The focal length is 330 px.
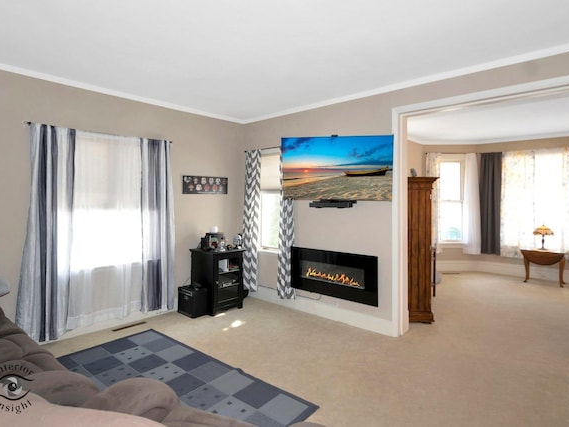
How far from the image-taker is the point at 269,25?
2498 mm

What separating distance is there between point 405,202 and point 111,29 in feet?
10.9

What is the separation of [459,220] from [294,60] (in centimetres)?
596

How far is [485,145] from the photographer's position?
709cm

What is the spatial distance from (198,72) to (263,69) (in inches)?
26.9

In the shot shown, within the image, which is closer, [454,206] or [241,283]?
[241,283]

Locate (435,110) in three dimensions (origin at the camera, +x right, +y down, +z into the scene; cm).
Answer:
(162, -111, 352)

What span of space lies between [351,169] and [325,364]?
7.13 ft

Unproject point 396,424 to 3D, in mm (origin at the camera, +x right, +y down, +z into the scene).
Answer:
(782, 1472, 2291)

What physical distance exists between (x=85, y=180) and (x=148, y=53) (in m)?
1.68

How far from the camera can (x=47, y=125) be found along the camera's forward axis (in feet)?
11.6

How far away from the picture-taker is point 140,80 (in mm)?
3677

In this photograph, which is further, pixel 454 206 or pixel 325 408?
pixel 454 206

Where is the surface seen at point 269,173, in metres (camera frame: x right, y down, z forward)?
(-0.23, -0.62, 5.18)

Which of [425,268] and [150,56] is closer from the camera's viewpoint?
[150,56]

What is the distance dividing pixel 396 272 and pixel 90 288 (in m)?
3.51

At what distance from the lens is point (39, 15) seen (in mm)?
2433

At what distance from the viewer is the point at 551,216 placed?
6313 millimetres

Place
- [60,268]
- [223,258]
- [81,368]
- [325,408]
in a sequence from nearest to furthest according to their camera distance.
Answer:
[325,408] < [81,368] < [60,268] < [223,258]

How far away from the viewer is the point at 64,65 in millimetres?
3299

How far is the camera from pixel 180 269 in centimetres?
475

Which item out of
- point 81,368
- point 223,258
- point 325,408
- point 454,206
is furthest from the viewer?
point 454,206

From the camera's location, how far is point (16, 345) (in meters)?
1.99
